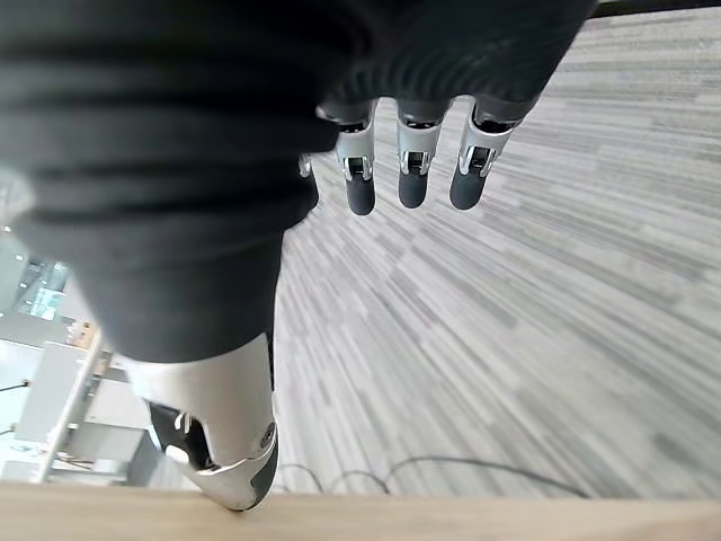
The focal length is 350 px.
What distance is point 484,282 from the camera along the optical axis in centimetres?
93.2

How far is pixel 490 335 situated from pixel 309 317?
96.5cm

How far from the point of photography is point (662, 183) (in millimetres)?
681

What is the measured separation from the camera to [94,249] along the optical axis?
0.201 ft

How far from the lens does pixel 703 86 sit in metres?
0.672

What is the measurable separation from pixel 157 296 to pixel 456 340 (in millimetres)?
944

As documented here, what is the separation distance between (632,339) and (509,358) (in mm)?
229

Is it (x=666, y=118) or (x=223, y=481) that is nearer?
(x=223, y=481)

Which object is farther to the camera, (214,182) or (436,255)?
(436,255)

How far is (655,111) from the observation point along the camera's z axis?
2.414 feet

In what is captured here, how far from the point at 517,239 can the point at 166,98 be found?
972 millimetres

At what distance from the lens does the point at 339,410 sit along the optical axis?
123.0cm

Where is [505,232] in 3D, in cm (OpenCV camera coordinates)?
(42.4, -14.8, 93.7)

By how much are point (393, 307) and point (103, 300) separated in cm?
115.2

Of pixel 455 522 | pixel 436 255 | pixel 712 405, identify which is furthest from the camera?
pixel 436 255

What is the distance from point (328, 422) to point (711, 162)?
1.183 metres

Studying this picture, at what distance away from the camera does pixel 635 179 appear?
28.44 inches

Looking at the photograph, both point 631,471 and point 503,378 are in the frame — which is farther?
point 503,378

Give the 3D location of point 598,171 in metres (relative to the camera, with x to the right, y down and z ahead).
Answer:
(0.565, -0.260, 0.791)

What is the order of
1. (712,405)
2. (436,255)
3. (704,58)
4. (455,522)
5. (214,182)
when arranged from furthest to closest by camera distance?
(436,255) → (704,58) → (712,405) → (455,522) → (214,182)

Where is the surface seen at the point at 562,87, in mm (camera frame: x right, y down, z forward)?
(583, -538, 950)

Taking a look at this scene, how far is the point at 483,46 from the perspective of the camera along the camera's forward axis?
0.235ft

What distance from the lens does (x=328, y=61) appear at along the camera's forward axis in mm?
60
